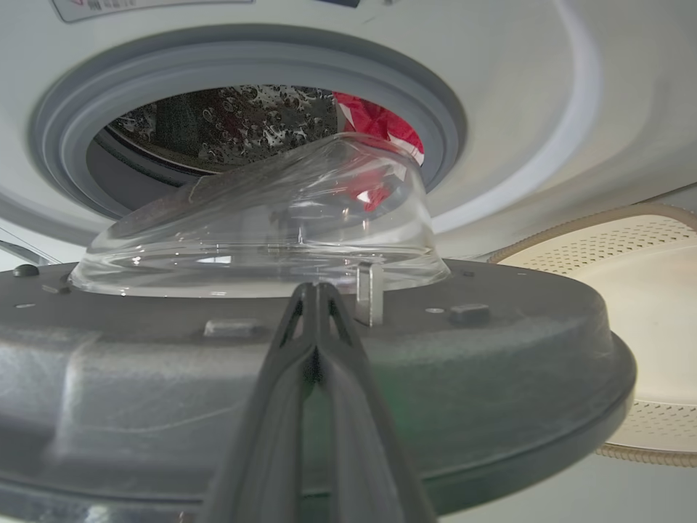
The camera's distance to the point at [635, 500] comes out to 44.1cm.
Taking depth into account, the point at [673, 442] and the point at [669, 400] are 4.3cm apart.
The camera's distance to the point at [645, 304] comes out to 42.8cm.
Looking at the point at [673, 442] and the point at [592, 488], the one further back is the point at [592, 488].
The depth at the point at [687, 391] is 40.8cm.
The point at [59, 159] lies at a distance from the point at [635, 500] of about 65.8cm.
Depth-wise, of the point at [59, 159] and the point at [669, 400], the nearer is the point at [59, 159].
